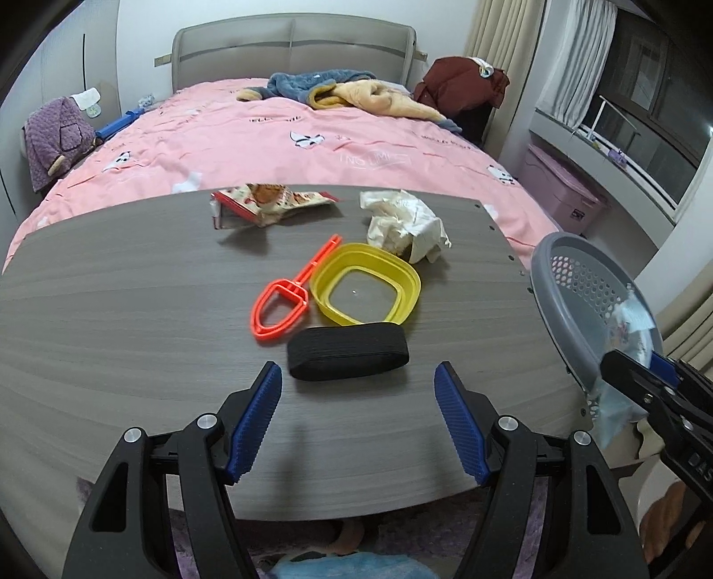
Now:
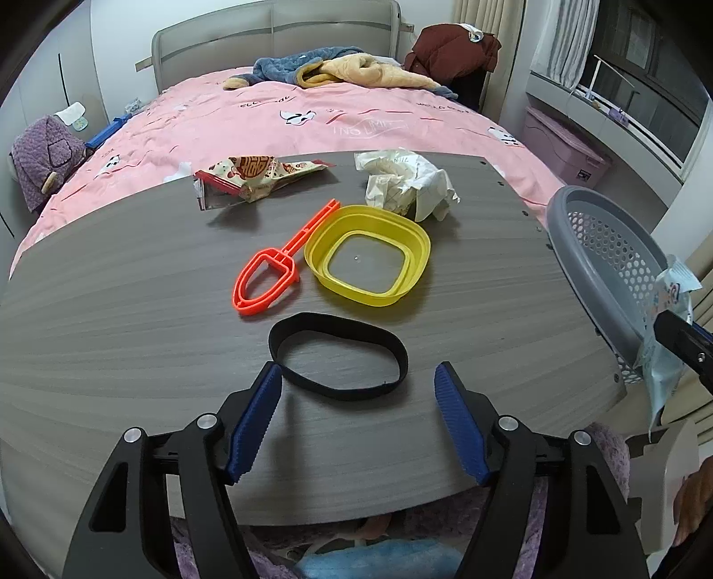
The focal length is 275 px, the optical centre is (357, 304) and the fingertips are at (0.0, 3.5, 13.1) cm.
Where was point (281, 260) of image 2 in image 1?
[294, 291]
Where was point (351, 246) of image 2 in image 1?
[350, 280]
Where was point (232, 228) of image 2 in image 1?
[243, 250]
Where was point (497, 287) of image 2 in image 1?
[478, 326]
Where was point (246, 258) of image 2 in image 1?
[257, 282]
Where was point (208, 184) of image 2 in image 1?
[224, 206]
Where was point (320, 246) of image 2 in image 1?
[323, 278]
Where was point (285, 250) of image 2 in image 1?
[297, 281]
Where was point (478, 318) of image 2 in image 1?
[459, 352]
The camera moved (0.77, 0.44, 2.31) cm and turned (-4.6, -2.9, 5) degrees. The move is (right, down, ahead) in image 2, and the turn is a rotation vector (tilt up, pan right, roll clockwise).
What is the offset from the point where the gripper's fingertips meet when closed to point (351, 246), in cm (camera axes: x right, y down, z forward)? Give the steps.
Match in image 1: (350, 280)
Lens distortion: small
Corrected for the turn = (350, 280) rotated by (4.6, 2.9, -5) degrees = (361, 258)
Disparity in y = 258 − 246 = 12 px
Pixels from centre = 258 − 304 = -46 px
Depth = (focal length × move down − pixels from centre × move ahead) ÷ disparity = (275 × 0.44 − (-46) × 2.31) ÷ 12 = (121 − (-106.26)) ÷ 12 = 227.26 ÷ 12 = 18.9 cm
Right of the camera = (x − centre x) × depth ÷ focal length = (351 − 357) × 18.9 ÷ 275 = -0.4 cm
Down from the camera = (y − centre y) × depth ÷ focal length = (246 − 304) × 18.9 ÷ 275 = -4.0 cm
From the fingertips = (right, down, depth) − fingertips = (-0.4, -4.0, 18.9) − (0.0, 3.5, 13.1) = (-0.4, -7.5, 5.8) cm
Between the fingers? no
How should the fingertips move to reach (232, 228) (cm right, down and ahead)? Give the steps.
Match in image 1: (243, 250)
Lens distortion: too large to triangulate
Depth ≈ 19.3 cm
Right of the camera ≈ -9.8 cm
Down from the camera ≈ -5.9 cm
From the fingertips = (right, down, depth) − fingertips = (-9.8, -5.9, 19.3) − (0.0, 3.5, 13.1) = (-9.8, -9.4, 6.2) cm
Between the fingers? no
